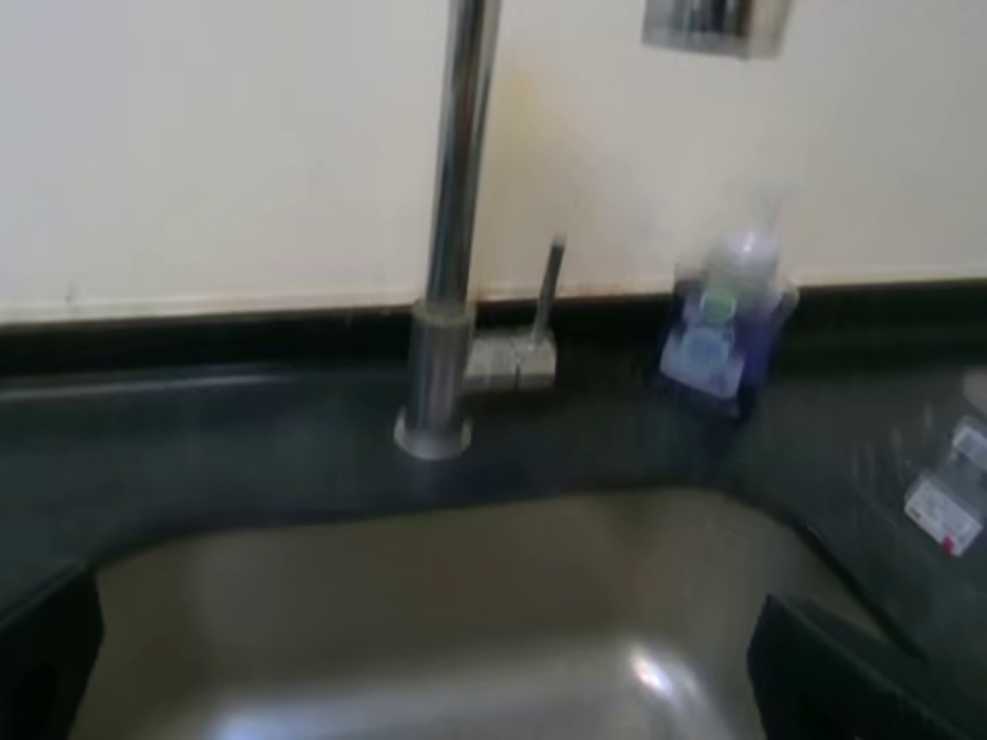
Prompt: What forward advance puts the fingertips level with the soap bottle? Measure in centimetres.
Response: 34.1 cm

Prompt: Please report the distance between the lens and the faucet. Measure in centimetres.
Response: 40.1 cm

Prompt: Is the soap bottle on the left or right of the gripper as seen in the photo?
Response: right

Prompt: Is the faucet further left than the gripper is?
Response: no

